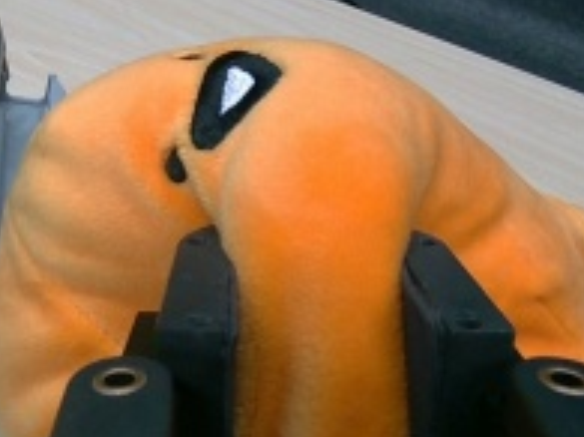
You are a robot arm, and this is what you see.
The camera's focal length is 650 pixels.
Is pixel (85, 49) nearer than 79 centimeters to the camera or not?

Yes

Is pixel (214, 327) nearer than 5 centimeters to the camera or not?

No

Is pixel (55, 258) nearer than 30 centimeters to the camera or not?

Yes

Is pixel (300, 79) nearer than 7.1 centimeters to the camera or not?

No

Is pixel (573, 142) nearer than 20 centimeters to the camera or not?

No

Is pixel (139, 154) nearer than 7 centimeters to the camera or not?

No

